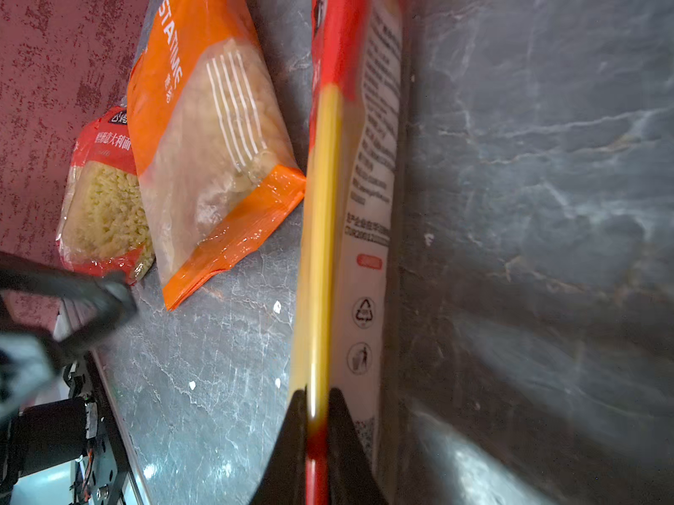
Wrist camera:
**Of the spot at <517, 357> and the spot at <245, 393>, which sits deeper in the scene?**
The spot at <245, 393>.

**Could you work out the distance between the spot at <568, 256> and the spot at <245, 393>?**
7.5 inches.

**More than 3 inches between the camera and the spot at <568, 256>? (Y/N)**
Y.

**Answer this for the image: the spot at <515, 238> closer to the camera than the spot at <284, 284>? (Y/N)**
Y.

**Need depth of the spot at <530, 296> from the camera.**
4.5 inches.

